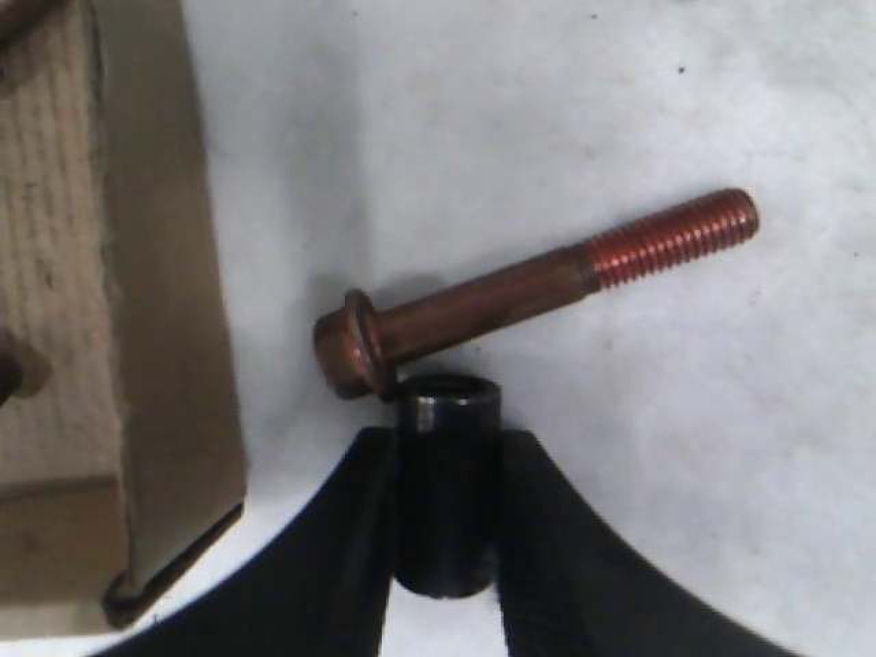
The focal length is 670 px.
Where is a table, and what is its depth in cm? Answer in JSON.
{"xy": [657, 479], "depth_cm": 12.2}
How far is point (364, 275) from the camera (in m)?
0.126
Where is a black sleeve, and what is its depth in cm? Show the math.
Position in the image: (448, 479)
Edge pixels: (448, 374), (448, 597)
Size in the image = 597 - 374 = 223 px
True size ~ 3.6 cm
Distance from the camera = focal length * true size / size in the image = 670 * 3.6 / 223 = 10.8 cm
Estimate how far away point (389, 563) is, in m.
0.105
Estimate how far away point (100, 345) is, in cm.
13.3
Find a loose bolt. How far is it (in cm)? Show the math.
Position in the image: (534, 290)
Edge pixels: (321, 366), (724, 188)
Size in the image = sqrt((724 - 321)**2 + (366 - 188)**2) = 441 px
True size ~ 7.5 cm
Distance from the camera = focal length * true size / size in the image = 670 * 7.5 / 441 = 11.4 cm
